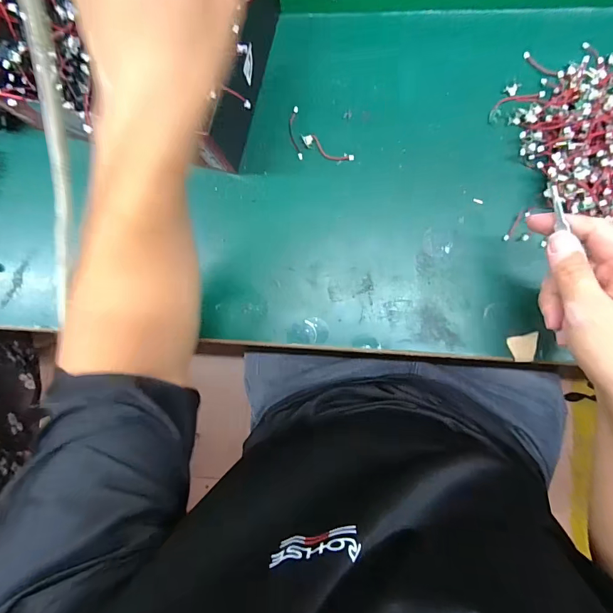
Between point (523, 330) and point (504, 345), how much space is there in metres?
0.023

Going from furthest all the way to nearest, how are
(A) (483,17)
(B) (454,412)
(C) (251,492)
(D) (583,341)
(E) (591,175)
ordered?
(B) (454,412)
(A) (483,17)
(E) (591,175)
(C) (251,492)
(D) (583,341)

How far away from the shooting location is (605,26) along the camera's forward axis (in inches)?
14.86

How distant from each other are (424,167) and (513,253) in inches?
4.80

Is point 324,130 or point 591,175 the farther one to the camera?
point 324,130

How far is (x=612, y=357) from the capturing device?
26.0 cm

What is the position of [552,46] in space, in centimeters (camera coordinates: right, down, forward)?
(23.8, -25.1, 37.4)

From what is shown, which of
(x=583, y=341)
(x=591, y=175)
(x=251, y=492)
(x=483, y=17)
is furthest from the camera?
(x=483, y=17)

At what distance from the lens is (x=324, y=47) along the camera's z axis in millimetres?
395

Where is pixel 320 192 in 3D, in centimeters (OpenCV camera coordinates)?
(1.4, -11.7, 39.7)

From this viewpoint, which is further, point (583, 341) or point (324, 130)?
point (324, 130)

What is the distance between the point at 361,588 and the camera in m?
0.222

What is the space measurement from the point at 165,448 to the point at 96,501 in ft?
0.193

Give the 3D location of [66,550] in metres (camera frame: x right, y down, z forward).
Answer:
(-0.123, 0.125, 0.198)

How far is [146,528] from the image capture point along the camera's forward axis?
0.232m

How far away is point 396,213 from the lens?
0.390m

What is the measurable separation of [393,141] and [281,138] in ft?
0.377

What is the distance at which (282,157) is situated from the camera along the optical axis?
0.400 metres

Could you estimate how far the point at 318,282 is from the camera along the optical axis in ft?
1.305

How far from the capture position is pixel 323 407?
0.467 metres

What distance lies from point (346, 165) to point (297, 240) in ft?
0.299

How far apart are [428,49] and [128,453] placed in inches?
17.68

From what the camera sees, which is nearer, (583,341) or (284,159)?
(583,341)
